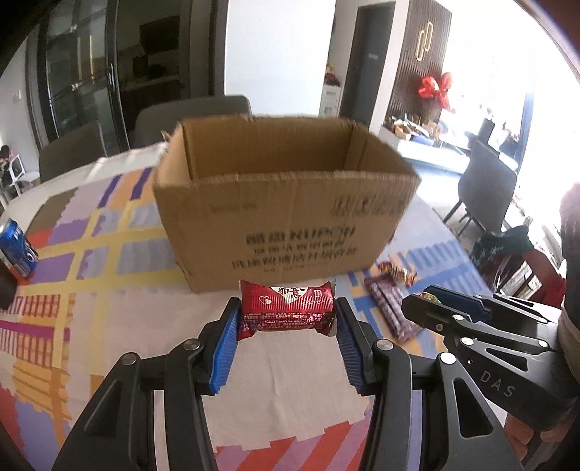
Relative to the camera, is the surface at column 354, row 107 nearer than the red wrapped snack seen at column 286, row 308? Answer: No.
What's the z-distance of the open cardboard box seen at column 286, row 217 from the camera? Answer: Around 17.3 cm.
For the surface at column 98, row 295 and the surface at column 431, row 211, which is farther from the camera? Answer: The surface at column 431, row 211.
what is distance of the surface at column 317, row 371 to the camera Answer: Around 19.5 cm.
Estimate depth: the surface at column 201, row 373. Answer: Around 6.3 cm.
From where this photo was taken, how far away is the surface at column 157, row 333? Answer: Around 20.0 cm.
